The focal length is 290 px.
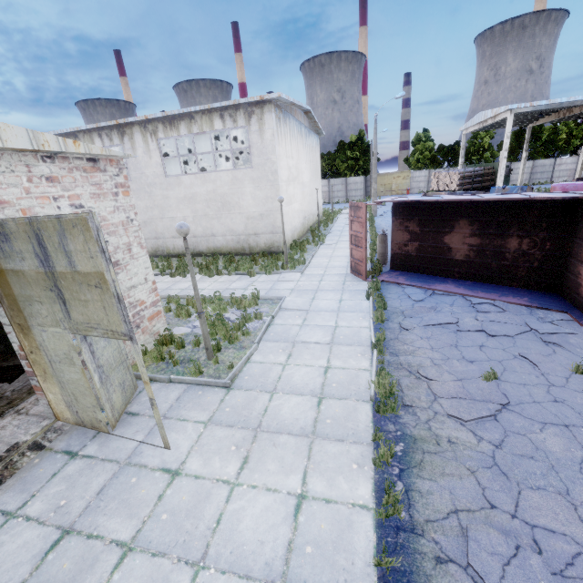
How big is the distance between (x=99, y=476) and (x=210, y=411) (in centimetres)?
193

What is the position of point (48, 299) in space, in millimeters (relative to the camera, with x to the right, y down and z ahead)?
(-3653, 117, 4387)

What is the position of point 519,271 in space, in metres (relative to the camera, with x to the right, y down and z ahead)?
(7.47, -0.64, 9.54)

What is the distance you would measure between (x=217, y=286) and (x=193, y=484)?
932 centimetres

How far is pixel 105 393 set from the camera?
5195mm

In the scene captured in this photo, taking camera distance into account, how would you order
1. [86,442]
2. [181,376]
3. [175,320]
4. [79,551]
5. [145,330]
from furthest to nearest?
[175,320] > [145,330] > [181,376] > [86,442] > [79,551]

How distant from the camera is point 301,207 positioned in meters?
21.5

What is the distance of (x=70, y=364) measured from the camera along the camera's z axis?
485cm

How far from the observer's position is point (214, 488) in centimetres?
428

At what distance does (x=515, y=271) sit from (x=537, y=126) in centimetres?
5523

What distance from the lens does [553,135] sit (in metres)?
45.9

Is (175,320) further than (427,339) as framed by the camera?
Yes

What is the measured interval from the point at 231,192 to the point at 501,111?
984 inches

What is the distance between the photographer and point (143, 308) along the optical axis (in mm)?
7945

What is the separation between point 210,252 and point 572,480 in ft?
58.6

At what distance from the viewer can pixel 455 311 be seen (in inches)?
345

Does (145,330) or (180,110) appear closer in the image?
(145,330)

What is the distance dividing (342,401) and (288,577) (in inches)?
113

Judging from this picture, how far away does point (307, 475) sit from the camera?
171 inches

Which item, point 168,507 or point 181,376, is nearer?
point 168,507

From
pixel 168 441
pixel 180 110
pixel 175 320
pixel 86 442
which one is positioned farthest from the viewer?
pixel 180 110

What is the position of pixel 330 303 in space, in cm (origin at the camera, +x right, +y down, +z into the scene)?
(135, 43, 1014)

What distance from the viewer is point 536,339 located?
23.3ft
